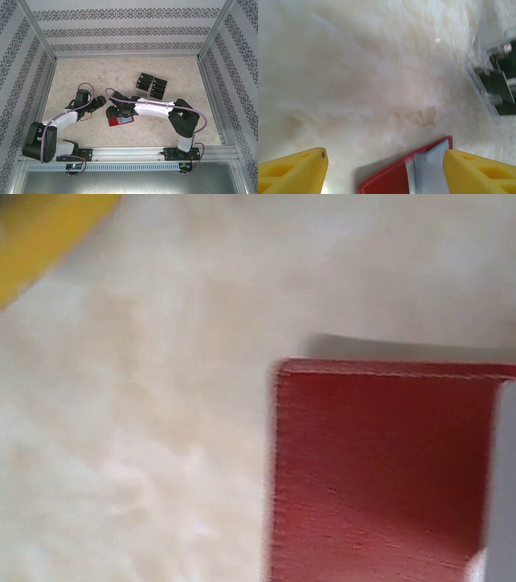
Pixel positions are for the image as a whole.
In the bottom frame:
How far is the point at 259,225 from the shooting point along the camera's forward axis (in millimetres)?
165

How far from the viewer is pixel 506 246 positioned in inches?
5.15

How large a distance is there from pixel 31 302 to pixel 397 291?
0.430ft

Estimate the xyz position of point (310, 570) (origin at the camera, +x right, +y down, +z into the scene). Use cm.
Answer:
(1.3, 4.7, 14.4)

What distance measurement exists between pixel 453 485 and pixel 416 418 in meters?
0.018

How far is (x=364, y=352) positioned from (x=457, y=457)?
3.8cm

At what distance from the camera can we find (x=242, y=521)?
17.1cm

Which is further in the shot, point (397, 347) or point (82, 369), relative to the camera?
point (82, 369)

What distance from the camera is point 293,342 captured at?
0.527 ft

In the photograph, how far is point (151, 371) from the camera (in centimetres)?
18.7

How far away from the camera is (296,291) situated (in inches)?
6.29

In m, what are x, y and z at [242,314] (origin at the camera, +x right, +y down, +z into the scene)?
(-0.004, -0.020, 0.169)

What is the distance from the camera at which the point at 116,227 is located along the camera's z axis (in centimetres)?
19.3

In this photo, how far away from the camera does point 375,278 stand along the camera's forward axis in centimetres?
14.8

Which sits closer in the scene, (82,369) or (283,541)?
(283,541)

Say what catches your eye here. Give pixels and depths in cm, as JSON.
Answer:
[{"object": "card holder", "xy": [375, 569], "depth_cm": 13.7}]

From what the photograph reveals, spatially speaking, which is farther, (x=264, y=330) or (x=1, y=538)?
(x=1, y=538)

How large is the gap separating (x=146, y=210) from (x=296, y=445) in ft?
0.291
